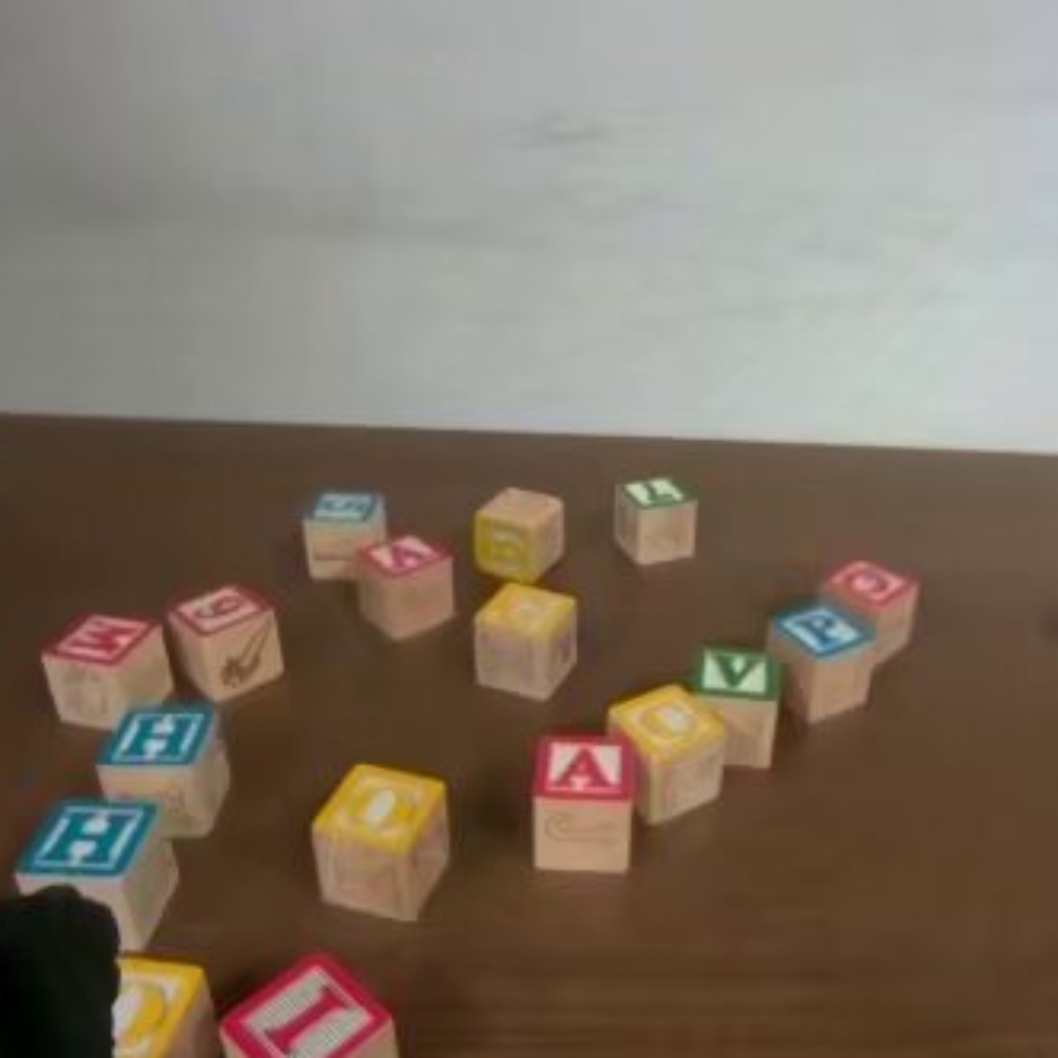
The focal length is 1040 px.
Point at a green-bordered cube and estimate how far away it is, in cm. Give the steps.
Position in the image: (654, 505)
Opposite edges: (656, 479), (656, 562)
Apparent size = 562 - 479 = 83 px
True size: about 3.9 cm
Distance from the camera = focal length * true size / apparent size = 1040 * 3.9 / 83 = 48.9 cm
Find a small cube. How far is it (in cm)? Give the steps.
Position in the image: (100, 849)
Opposite edges: (45, 824), (170, 895)
Apparent size = sqrt((170 - 45)^2 + (895 - 824)^2) = 144 px
True size: about 4.0 cm
Distance from the camera = focal length * true size / apparent size = 1040 * 4.0 / 144 = 28.9 cm
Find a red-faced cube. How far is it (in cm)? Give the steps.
Position in the image: (581, 763)
Opposite edges: (584, 737), (584, 871)
Apparent size = 871 - 737 = 134 px
True size: about 4.1 cm
Distance from the camera = focal length * true size / apparent size = 1040 * 4.1 / 134 = 31.8 cm
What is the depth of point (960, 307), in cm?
58.2
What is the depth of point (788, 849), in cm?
33.6
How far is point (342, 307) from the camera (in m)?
0.589
